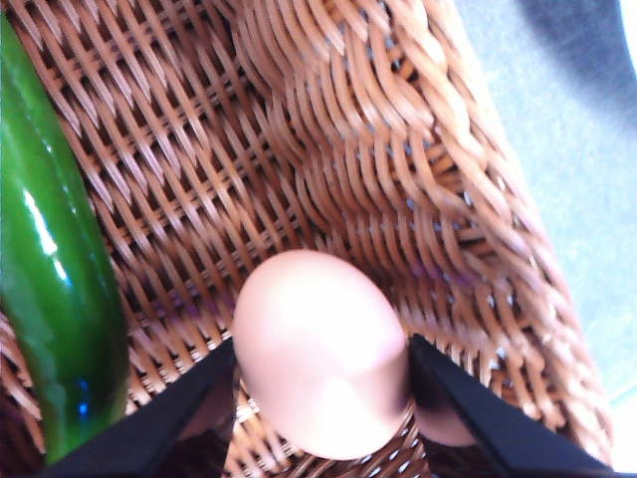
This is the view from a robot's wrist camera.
### To find the green vegetable near (x=58, y=291) in a copy of this photo flipped top-to-bottom, should you look on the right or left?
left

### If the robot grabbed the green vegetable near (x=58, y=291) when it meant to grab the egg near (x=319, y=336), did it err to the right or left?
left

